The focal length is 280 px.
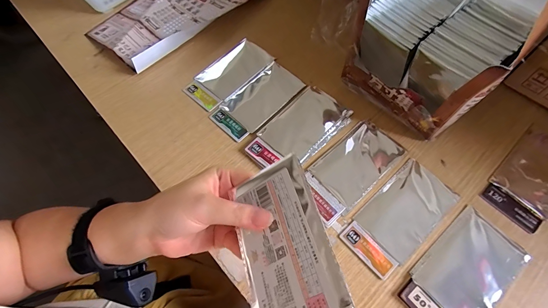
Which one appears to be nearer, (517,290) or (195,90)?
(517,290)

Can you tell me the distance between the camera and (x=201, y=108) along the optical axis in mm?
426

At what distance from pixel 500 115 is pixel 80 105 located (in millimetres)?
1728

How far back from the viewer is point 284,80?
43.4cm

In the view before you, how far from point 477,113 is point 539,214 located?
0.151 meters

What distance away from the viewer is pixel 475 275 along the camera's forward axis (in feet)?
1.004

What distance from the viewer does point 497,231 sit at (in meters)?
0.327

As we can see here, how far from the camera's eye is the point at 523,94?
397 mm

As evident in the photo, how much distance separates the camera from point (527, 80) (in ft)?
1.269

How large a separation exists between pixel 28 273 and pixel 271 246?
27.5 centimetres

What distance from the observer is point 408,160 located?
37.0 centimetres

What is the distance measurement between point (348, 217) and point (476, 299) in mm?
152

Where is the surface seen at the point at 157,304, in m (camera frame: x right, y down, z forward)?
(-0.171, 0.221, 0.410)

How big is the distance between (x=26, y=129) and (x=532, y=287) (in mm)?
2037

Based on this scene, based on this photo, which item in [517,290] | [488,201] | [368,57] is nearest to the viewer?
[517,290]

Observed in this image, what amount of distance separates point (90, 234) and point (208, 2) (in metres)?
0.458

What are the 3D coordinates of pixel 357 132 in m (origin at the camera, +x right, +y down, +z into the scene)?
(0.119, -0.030, 0.396)

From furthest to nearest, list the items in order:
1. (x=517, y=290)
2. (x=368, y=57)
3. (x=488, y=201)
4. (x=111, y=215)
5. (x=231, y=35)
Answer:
(x=231, y=35) > (x=368, y=57) > (x=488, y=201) > (x=517, y=290) > (x=111, y=215)

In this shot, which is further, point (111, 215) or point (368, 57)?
point (368, 57)

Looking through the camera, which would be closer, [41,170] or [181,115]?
[181,115]

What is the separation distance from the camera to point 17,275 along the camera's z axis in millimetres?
278

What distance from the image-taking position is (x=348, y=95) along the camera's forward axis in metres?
0.425

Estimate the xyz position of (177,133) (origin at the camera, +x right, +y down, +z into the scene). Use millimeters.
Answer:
(-143, -31, 413)
